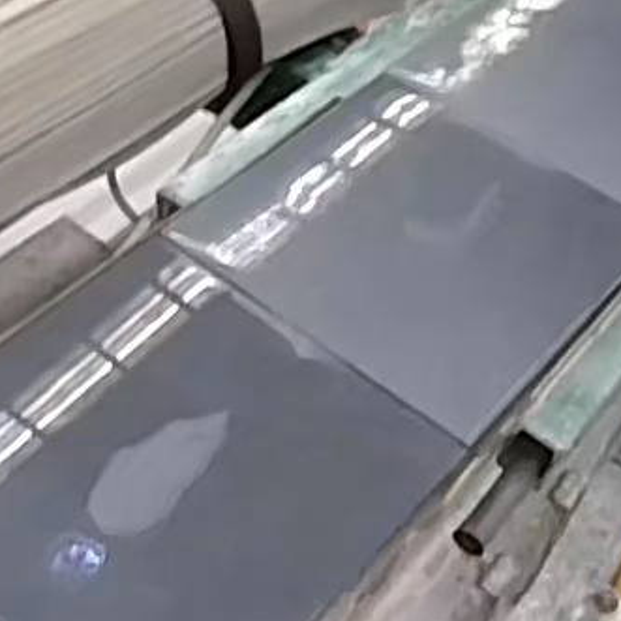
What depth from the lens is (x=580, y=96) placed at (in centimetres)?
109.8

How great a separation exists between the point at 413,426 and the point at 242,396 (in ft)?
0.419

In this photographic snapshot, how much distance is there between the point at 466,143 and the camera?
985 mm

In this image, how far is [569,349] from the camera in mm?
829

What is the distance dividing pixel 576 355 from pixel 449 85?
1.125 ft

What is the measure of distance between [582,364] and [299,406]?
0.714 feet

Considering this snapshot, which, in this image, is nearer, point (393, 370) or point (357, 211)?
point (393, 370)

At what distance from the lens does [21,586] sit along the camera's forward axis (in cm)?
64.1

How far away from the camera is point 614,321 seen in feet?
2.790

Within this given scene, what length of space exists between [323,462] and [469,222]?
274 millimetres

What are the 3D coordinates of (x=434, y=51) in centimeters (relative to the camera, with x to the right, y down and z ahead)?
(12.0, -25.1, 107.8)

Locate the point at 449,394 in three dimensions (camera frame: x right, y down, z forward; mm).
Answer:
(104, 63, 812)

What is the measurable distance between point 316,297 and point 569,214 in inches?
10.31

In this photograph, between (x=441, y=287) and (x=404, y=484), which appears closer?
(x=404, y=484)

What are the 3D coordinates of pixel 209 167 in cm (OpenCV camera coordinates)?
(-8.8, -12.3, 94.5)

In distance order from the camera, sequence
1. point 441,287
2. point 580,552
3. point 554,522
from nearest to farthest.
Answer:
point 441,287 < point 554,522 < point 580,552

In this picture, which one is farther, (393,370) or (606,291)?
(606,291)

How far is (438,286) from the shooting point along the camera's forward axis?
0.879 metres

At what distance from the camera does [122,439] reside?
0.717m

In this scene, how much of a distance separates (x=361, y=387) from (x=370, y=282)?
100 mm

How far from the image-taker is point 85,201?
169.9 centimetres

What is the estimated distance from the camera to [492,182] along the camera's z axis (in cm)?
96.1

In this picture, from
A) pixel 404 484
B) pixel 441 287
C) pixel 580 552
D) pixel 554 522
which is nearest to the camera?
pixel 404 484
